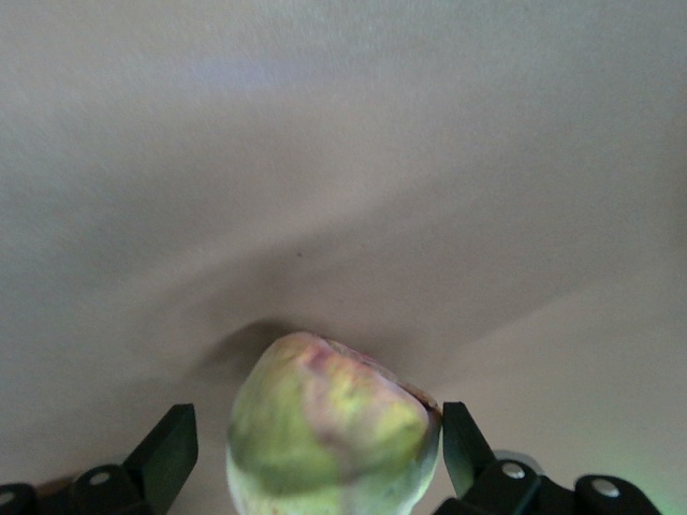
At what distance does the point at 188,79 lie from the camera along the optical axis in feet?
0.431

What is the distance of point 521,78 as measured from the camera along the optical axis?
153 millimetres

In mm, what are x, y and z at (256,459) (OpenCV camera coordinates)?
(-29, 64, 131)

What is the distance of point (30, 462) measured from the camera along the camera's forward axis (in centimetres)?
17.2

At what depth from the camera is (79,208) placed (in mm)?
139

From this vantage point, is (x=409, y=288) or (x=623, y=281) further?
(x=623, y=281)

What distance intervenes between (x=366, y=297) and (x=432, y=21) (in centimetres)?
10.5

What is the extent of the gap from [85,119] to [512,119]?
0.489ft

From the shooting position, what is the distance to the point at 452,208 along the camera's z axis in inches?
6.62

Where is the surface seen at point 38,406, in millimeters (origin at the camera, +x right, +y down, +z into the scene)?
(-122, 58, 163)

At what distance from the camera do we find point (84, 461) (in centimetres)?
17.7

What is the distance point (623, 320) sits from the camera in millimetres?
213

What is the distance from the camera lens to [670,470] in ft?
0.910

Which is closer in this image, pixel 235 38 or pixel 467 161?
pixel 235 38

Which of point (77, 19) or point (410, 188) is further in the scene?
point (410, 188)

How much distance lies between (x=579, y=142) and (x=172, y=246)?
0.165m

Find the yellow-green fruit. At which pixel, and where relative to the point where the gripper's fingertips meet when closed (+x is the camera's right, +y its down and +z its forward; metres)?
(334, 424), offset (0.007, -0.007, -0.033)

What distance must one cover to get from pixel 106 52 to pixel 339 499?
15.3 cm

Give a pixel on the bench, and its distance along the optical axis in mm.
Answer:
[344, 161], 152 mm
